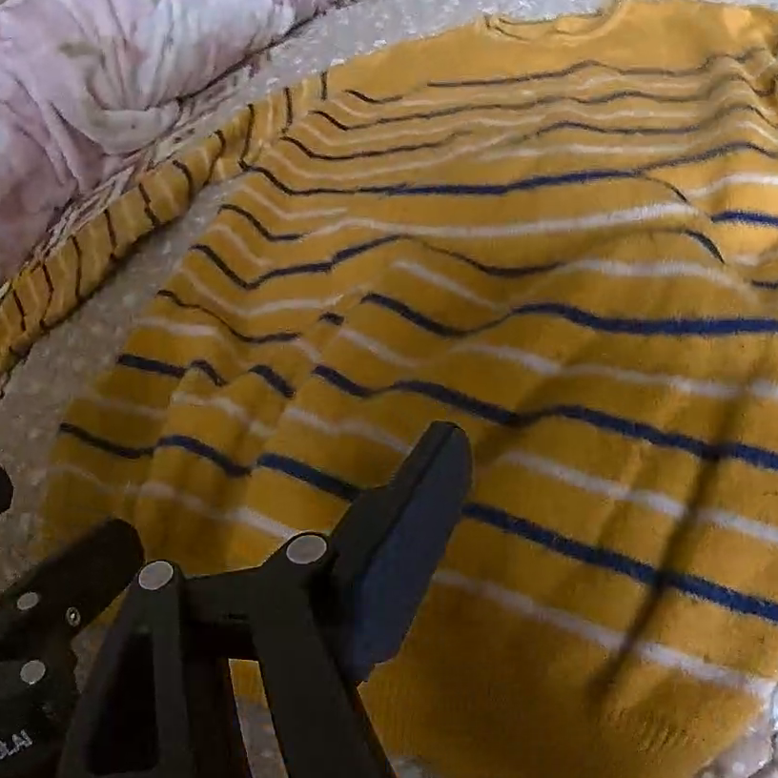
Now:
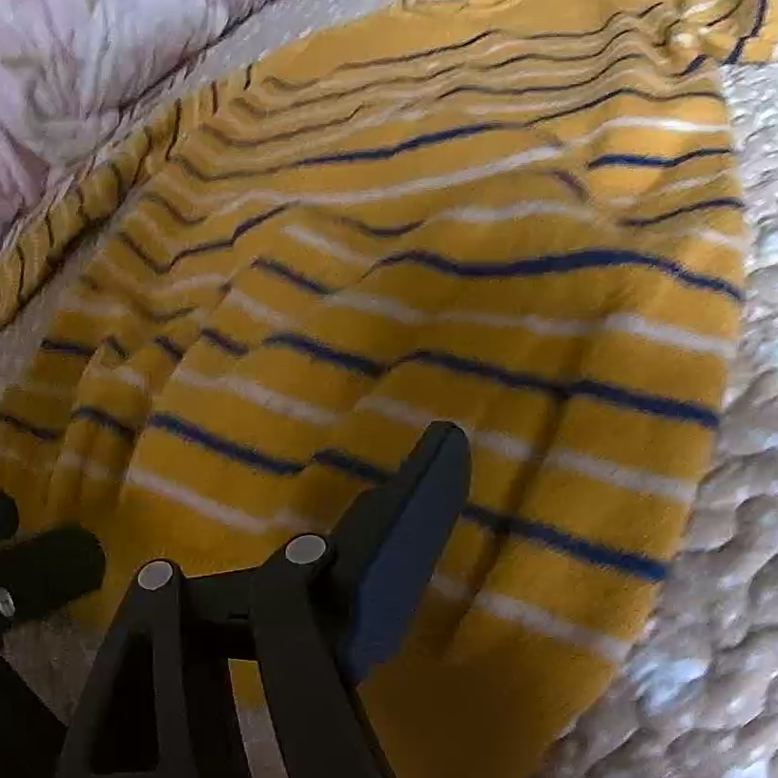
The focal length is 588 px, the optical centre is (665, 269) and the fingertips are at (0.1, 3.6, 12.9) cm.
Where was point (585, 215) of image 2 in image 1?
[728, 280]
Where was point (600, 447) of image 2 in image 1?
[751, 507]
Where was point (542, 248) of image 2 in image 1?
[687, 310]
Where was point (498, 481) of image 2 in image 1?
[653, 537]
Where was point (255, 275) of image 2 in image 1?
[367, 310]
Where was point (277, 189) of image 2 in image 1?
[379, 216]
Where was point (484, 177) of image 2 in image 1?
[610, 227]
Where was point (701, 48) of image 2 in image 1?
out of view
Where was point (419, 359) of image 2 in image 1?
[562, 414]
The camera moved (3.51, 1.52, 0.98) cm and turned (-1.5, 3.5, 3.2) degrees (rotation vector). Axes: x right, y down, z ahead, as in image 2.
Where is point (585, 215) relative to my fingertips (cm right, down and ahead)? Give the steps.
Same point in image 1: (728, 280)
Lens distortion: small
Without the rotation = (728, 280) rotated by (1.5, -3.5, -3.2) degrees = (692, 262)
Shift in x = 692 - 585 = 107 px
Pixels from centre = 692 - 665 = 27 px
Depth = (focal length × move right - pixels from centre × move ahead) / shift = (588 × 3.51 - 27 × 0.98) / 107 = (2063.88 - 26.46) / 107 = 2037.42 / 107 = 19.0 cm
Right of the camera = (x - centre x) × depth / focal length = (585 - 665) × 19.0 / 588 = -2.6 cm
Down from the camera = (y - centre y) × depth / focal length = (215 - 269) × 19.0 / 588 = -1.7 cm
From the fingertips = (right, down, depth) - fingertips = (-2.6, -1.7, 19.0) - (0.1, 3.6, 12.9) = (-2.7, -5.3, 6.1) cm
Is that point where the fingertips would close? no
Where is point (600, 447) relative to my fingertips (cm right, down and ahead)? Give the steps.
Same point in image 1: (751, 507)
Lens distortion: too large to triangulate
Depth by eye ≈ 14.7 cm
Right of the camera ≈ -1.7 cm
Down from the camera ≈ 4.6 cm
From the fingertips = (right, down, depth) - fingertips = (-1.7, 4.6, 14.7) - (0.1, 3.6, 12.9) = (-1.8, 1.0, 1.8) cm
Is that point where the fingertips would close? maybe
